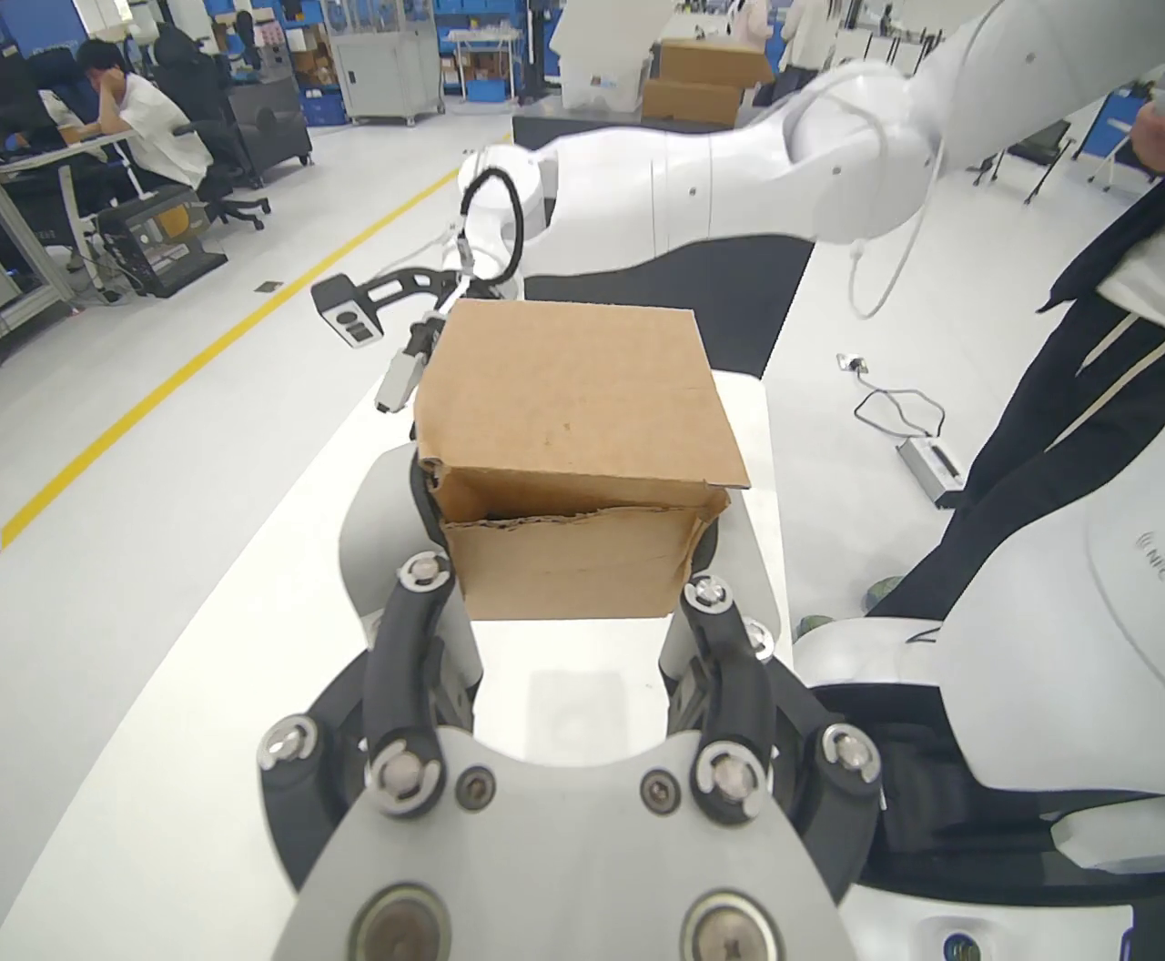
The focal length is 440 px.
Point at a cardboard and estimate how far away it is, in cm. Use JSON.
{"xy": [576, 445], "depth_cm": 10.0}
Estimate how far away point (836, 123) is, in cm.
30.7
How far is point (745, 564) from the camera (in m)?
0.096
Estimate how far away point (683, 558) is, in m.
0.117
